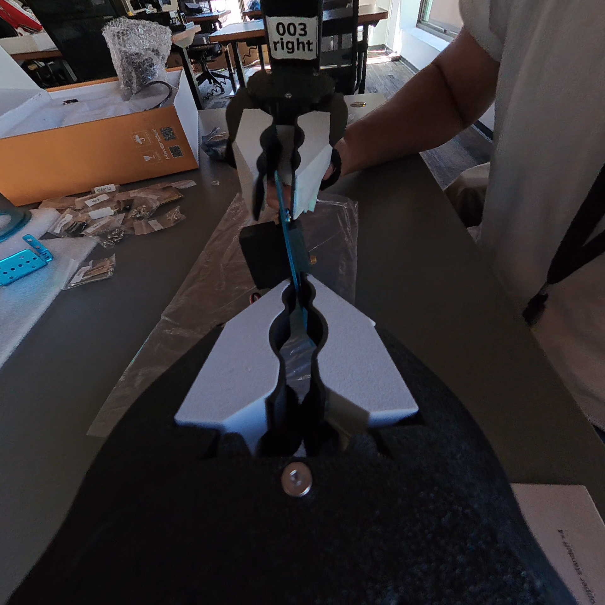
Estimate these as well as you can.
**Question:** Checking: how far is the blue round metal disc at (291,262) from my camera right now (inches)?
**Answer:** 5.1 inches

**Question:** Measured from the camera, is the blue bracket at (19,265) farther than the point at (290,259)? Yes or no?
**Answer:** Yes

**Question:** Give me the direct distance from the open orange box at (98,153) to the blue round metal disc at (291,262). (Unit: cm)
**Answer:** 42.8 centimeters

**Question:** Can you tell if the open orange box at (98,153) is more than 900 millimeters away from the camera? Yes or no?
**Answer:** No

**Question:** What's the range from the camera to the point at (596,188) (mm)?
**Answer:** 156 millimeters

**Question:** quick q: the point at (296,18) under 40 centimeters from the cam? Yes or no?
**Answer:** Yes

